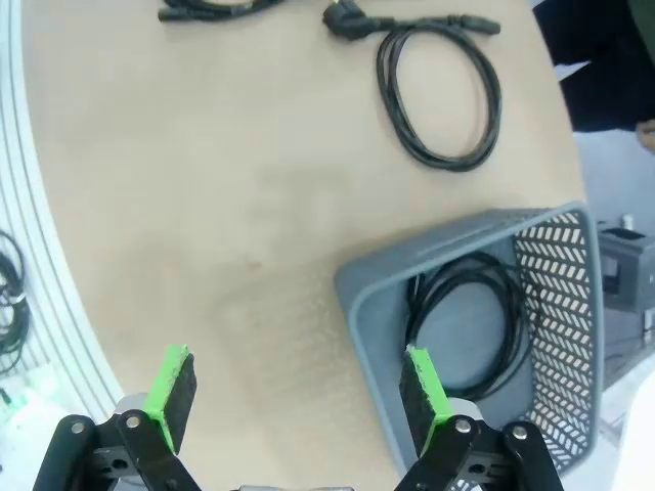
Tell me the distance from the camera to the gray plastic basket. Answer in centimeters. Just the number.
31.3

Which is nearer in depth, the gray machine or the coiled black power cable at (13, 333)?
coiled black power cable

